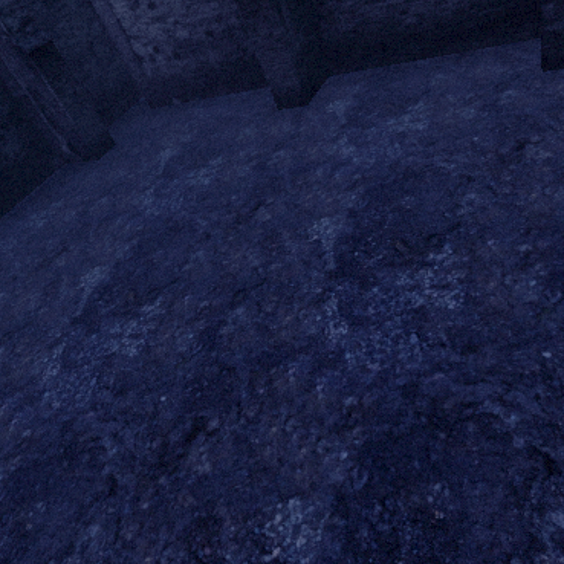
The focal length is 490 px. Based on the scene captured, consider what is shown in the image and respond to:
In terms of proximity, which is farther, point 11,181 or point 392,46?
point 11,181

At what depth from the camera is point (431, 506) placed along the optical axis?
315 centimetres

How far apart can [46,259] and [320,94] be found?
5366mm

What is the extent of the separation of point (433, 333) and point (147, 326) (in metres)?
3.16

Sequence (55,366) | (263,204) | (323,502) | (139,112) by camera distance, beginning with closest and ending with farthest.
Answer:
(323,502), (55,366), (263,204), (139,112)

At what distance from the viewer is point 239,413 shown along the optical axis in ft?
13.9

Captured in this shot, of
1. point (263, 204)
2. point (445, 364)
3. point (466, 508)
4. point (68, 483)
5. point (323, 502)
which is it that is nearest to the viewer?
point (466, 508)

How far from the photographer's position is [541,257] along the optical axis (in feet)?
13.9

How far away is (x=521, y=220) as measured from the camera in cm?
466

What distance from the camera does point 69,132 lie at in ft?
32.7

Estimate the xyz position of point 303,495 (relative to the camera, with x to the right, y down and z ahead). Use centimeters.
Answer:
(16, 152, 352)

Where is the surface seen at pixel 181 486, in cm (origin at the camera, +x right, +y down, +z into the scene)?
(-79, 161, 394)

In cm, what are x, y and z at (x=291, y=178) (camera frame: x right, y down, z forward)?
(14, -147, 686)

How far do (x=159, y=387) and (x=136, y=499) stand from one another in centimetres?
108

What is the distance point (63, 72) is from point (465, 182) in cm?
797

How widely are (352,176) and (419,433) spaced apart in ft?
12.3

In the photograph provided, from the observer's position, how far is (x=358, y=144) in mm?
6875

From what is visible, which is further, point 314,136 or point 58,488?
point 314,136

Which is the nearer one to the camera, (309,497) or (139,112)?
(309,497)

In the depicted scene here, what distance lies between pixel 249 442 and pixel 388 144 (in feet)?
14.6

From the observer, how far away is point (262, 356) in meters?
4.62

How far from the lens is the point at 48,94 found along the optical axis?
9.40 metres

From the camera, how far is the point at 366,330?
14.4ft
